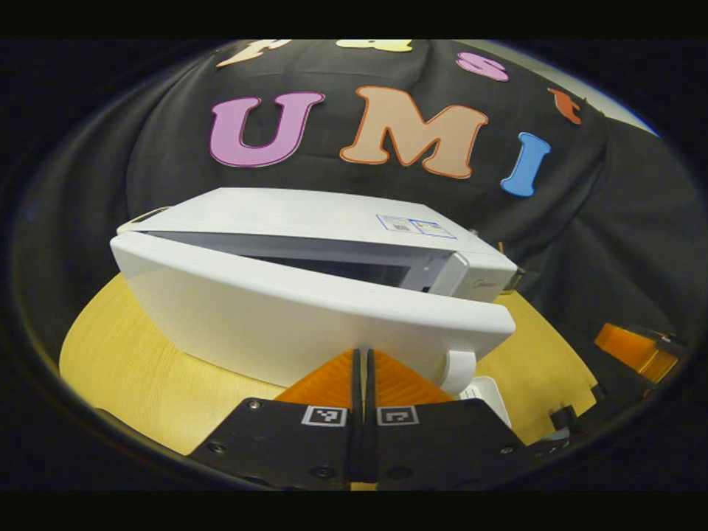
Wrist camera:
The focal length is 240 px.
<question>how far away is the point at (383, 332) from the point at (343, 181)
Use mm.</question>
<answer>533</answer>
<question>how far away is the point at (534, 169) from the point at (356, 170)
Use mm.</question>
<answer>601</answer>
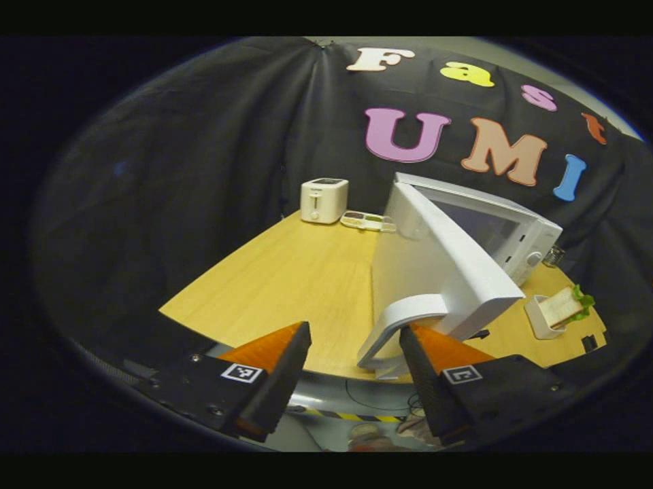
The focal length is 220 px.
<question>how far away is the point at (534, 251) from the point at (211, 233)
Use mm.</question>
<answer>917</answer>
<question>how far away is the point at (433, 267) from the point at (420, 274)
Use mm.</question>
<answer>26</answer>
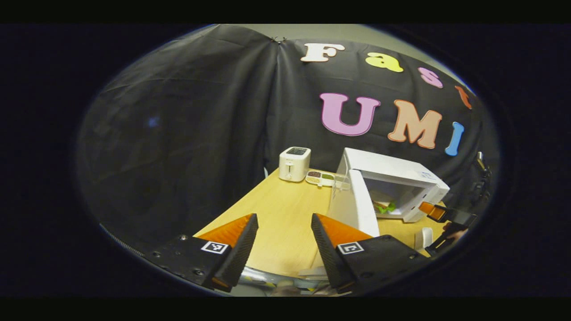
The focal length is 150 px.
<question>how far away is the point at (272, 263) from the point at (242, 114)
Use mm.</question>
<answer>699</answer>
<question>how far away is the point at (257, 257) from the point at (341, 135)
Use mm.</question>
<answer>741</answer>
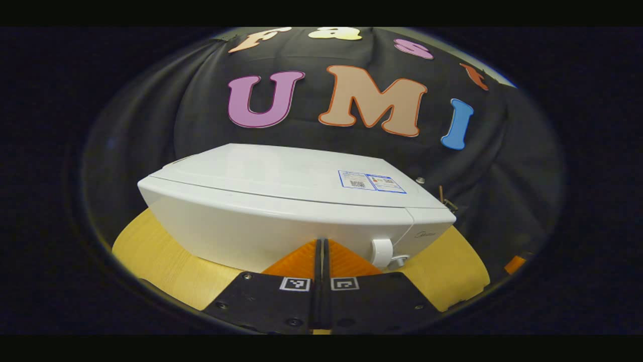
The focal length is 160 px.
<question>how far away is the point at (381, 70) from the point at (191, 181)
Use mm.</question>
<answer>661</answer>
<question>how far away is the point at (227, 207) from the point at (304, 279)
Use mm.</question>
<answer>95</answer>
